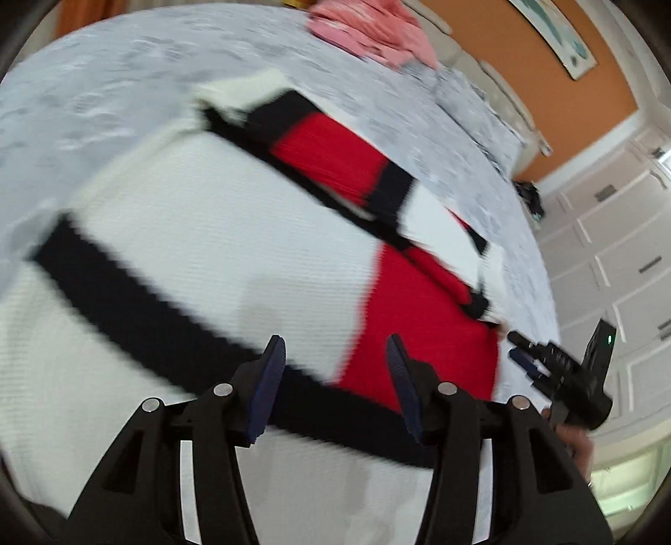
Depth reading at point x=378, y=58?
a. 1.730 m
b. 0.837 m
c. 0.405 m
b. 0.837 m
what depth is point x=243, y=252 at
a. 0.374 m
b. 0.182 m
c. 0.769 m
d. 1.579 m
b. 0.182 m
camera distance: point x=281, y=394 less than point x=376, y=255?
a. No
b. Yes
b. Yes
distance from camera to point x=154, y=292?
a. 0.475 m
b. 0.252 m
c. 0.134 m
c. 0.134 m
